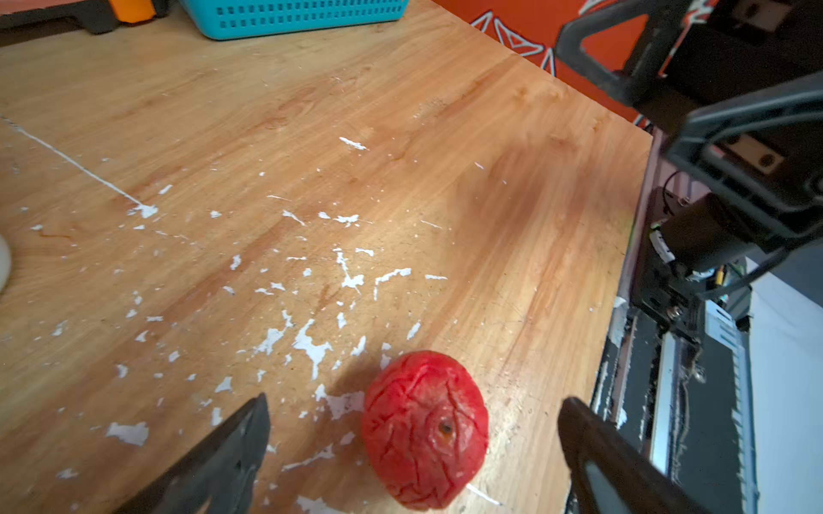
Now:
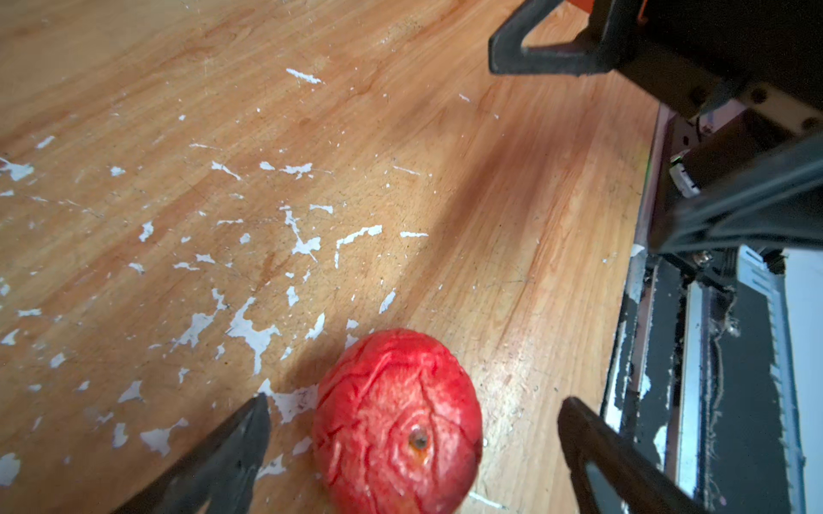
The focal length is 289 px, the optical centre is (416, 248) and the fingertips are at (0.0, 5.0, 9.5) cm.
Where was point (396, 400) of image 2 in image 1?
[432, 398]
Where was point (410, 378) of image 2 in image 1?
[441, 383]
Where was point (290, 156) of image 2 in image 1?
[342, 208]
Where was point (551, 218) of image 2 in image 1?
[547, 270]
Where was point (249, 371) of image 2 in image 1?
[308, 376]
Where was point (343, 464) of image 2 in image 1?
[394, 439]
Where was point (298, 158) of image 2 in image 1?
[347, 210]
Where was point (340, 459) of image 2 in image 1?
[392, 436]
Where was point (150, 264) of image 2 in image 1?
[238, 287]
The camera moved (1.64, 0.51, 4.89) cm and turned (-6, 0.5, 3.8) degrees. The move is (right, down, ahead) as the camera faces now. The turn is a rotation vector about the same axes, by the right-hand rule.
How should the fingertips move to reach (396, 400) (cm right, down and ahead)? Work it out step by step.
Match in image 1: (432, 398)
Lens distortion: small
Without the rotation = (432, 398) rotated by (6, -0.5, -3.8) degrees = (437, 360)
Disparity in x = 437 - 396 = 41 px
Pixels from centre = 437 - 416 = 21 px
Depth = (focal length * move right - pixels from centre * move ahead) / disparity = (289 * 1.64 - 21 * 4.89) / 41 = (473.96 - 102.69) / 41 = 371.27 / 41 = 9.1 cm
Right of the camera ~ -0.6 cm
Down from the camera ~ 4.5 cm
From the fingertips = (right, down, depth) - fingertips = (-0.6, 4.5, 9.1) - (0.0, 5.0, 9.5) = (-0.6, -0.5, -0.4) cm
Would closing now pinch that exact spot? yes
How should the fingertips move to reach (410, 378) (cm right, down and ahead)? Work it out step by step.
Match in image 1: (441, 383)
Lens distortion: small
Without the rotation = (441, 383) rotated by (6, -0.5, -3.8) degrees = (445, 346)
Disparity in x = 445 - 410 = 35 px
Pixels from centre = 445 - 416 = 29 px
Depth = (focal length * move right - pixels from centre * move ahead) / disparity = (289 * 1.64 - 29 * 4.89) / 35 = (473.96 - 141.81) / 35 = 332.15 / 35 = 9.5 cm
Right of the camera ~ -0.2 cm
Down from the camera ~ 4.0 cm
From the fingertips = (right, down, depth) - fingertips = (-0.2, 4.0, 9.5) - (0.0, 5.0, 9.5) = (-0.2, -1.0, 0.0) cm
Would closing now pinch that exact spot? yes
